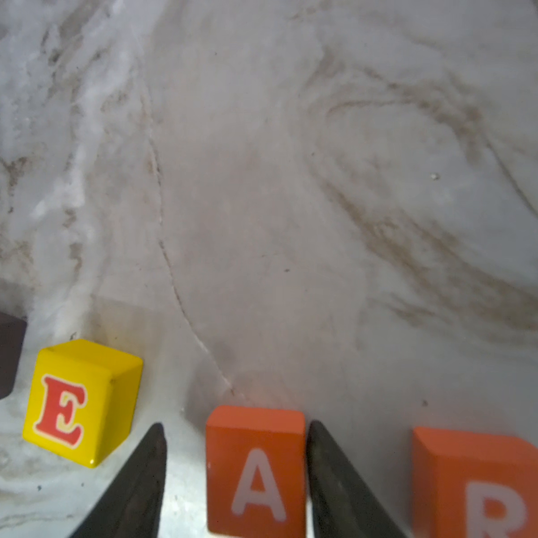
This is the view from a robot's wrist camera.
<question>Which way is the block at x=256, y=470 from the fingertips, left or right, and how far? [cm] Digits only. Count left as positive.</question>
<answer>-0.5</answer>
